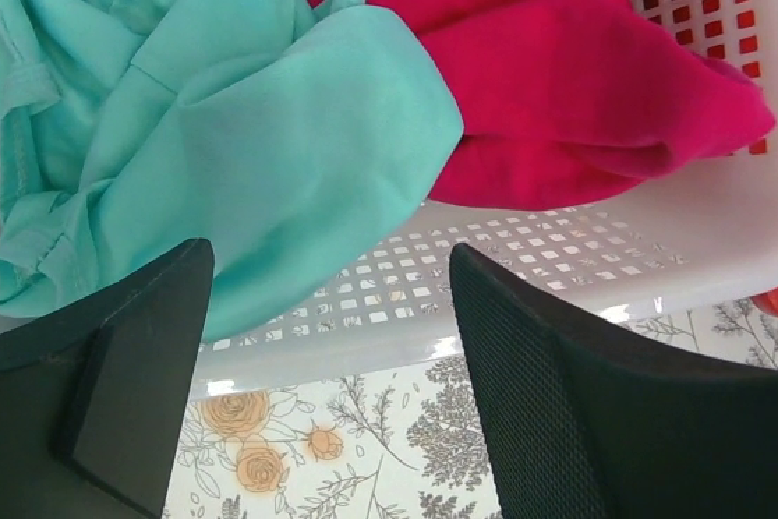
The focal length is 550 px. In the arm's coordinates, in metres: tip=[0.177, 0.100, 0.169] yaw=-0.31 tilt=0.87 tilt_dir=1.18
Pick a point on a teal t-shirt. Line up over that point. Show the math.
Teal t-shirt: pixel (176, 99)
Going straight down, the gripper lands at: (313, 234)
Offset right in the image ~ -0.049 m
Offset up in the image ~ 0.048 m
Image right, in the arm's axes = (cos(yaw), sin(yaw)) = (cos(-0.31), sin(-0.31)) = (0.952, -0.305)
Image up, in the arm's axes = (-sin(yaw), cos(yaw)) = (0.305, 0.952)
Move = offset right * image right + offset up * image up = -0.049 * (0.952, -0.305) + 0.048 * (0.305, 0.952) = (-0.032, 0.061) m
Goal = tip + move = (0.177, 0.100) + (-0.032, 0.061) = (0.145, 0.161) m
Distance to move = sqrt((-0.032)**2 + 0.061**2) = 0.069 m
Lined up to begin with (within 0.02 m)? 0.069 >= 0.02, so no
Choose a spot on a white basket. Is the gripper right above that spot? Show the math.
White basket: pixel (699, 236)
Going straight down, the gripper lands at: (313, 234)
Offset right in the image ~ 0.167 m
Offset up in the image ~ -0.002 m
Image right, in the arm's axes = (cos(yaw), sin(yaw)) = (cos(-0.31), sin(-0.31)) = (0.952, -0.305)
Image up, in the arm's axes = (-sin(yaw), cos(yaw)) = (0.305, 0.952)
Move = offset right * image right + offset up * image up = 0.167 * (0.952, -0.305) + (-0.002) * (0.305, 0.952) = (0.158, -0.053) m
Goal = tip + move = (0.177, 0.100) + (0.158, -0.053) = (0.335, 0.047) m
Distance to move = sqrt(0.158**2 + (-0.053)**2) = 0.167 m
Lined up (within 0.02 m)? 0.167 >= 0.02, so no
